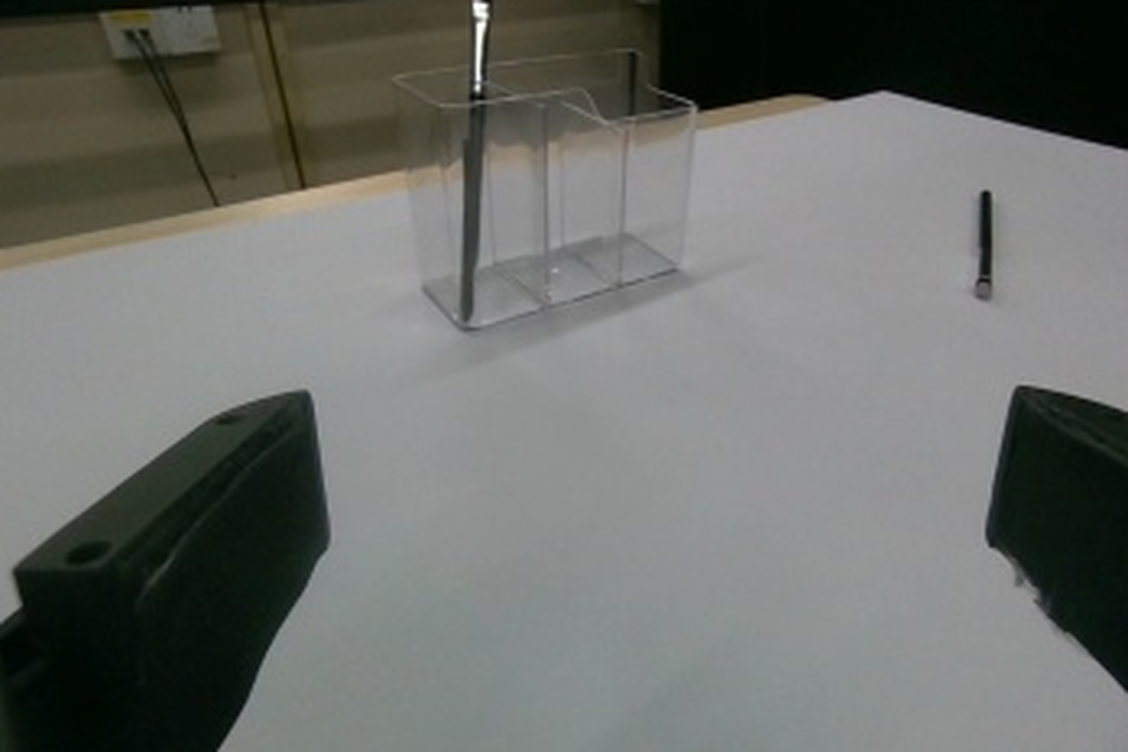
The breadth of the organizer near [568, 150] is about 13 centimeters.
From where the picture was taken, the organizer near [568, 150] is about 30 centimeters away.
